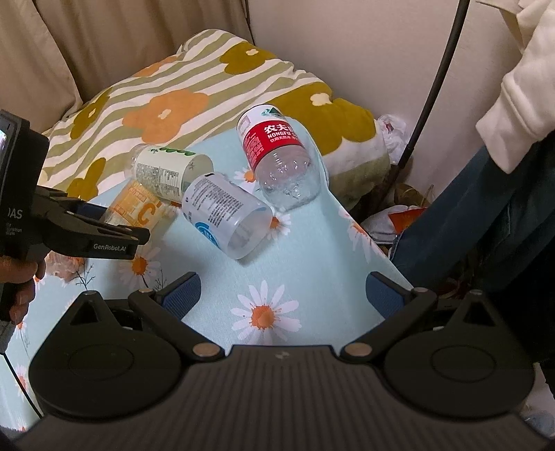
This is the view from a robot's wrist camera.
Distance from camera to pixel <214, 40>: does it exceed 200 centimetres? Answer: No
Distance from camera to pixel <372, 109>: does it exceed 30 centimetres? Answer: Yes
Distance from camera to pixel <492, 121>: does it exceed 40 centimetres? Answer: No
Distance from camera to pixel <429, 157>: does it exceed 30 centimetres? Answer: Yes
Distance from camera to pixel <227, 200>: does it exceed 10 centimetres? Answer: Yes
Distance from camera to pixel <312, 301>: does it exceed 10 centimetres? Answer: Yes
